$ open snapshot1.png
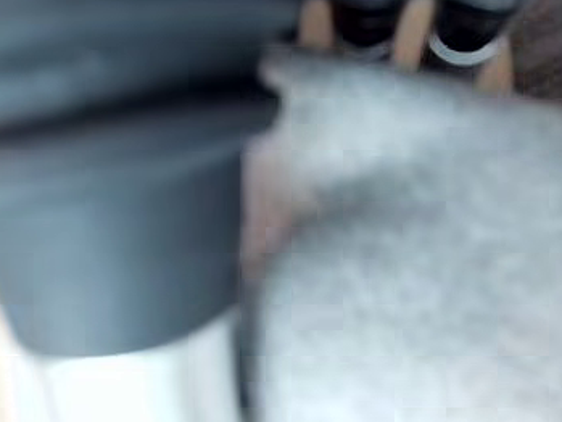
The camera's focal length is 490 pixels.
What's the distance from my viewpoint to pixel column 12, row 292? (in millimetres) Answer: Roughly 70 mm.
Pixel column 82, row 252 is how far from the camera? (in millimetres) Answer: Roughly 66 mm.
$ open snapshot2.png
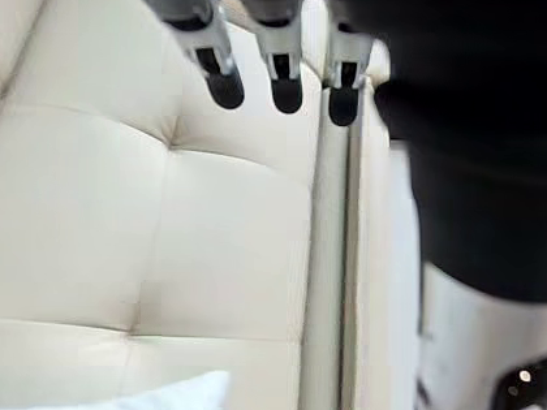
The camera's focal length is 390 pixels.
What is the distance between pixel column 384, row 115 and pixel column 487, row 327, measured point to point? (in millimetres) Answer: Roughly 38 mm.
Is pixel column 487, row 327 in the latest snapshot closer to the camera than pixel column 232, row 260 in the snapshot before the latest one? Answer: Yes.
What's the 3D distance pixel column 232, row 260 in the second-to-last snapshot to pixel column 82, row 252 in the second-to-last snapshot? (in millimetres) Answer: Roughly 23 mm.
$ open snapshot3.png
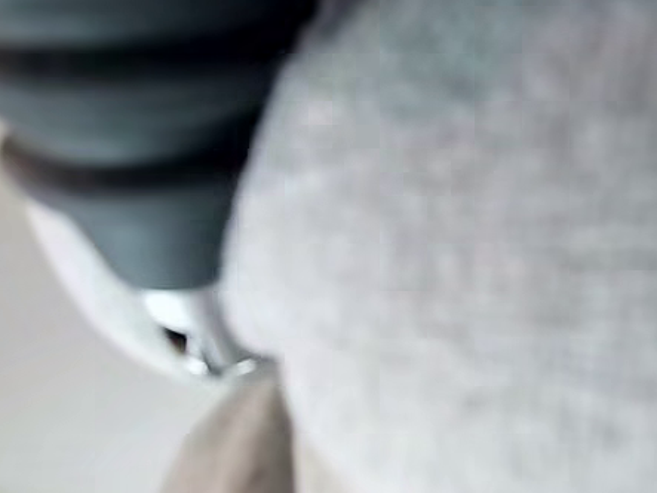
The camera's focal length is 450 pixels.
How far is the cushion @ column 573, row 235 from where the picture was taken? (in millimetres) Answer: Roughly 54 mm.
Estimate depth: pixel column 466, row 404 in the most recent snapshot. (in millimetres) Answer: Roughly 63 mm.
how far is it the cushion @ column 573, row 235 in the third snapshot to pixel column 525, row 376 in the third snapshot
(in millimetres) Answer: Roughly 20 mm.
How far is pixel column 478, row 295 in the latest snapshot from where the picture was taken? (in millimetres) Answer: Roughly 60 mm.
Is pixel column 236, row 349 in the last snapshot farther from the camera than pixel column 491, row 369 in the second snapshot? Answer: Yes.
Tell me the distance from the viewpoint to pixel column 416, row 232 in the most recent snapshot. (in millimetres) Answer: Roughly 60 mm.
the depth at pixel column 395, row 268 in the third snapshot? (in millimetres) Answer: Roughly 60 mm.
